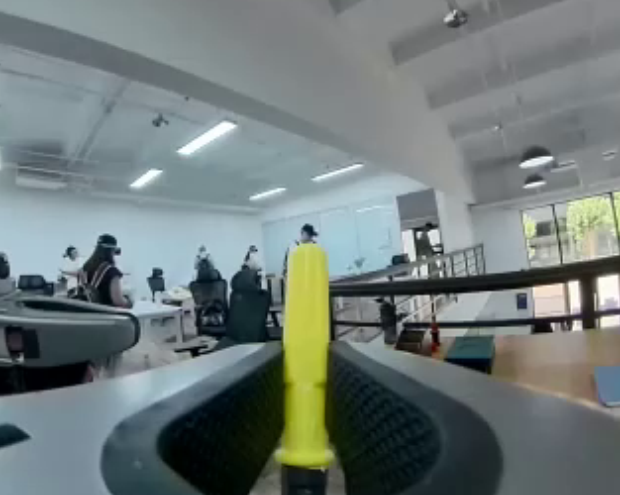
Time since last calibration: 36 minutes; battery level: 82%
> Give me the range from the camera to the screwdriver located at [304, 367].
0.4 feet
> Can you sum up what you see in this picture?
My gripper is holding an upright yellow-handled tool in a bright, open workspace with desks, chairs and several people in the background.
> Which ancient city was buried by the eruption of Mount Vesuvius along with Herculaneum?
Pompeii
> please estimate depth for the spot at pixel [212, 54]
4.7 feet
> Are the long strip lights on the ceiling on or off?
They are on.
> What's the camera's distance to the spot at pixel [244, 440]?
0.3 feet
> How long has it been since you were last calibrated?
It has been 36 minutes since my last calibration.
> How far are the spot at pixel [212, 54] and the screwdriver located at [304, 367] from each other?
6.0 feet
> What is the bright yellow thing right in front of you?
It looks like the handle of a screwdriver.
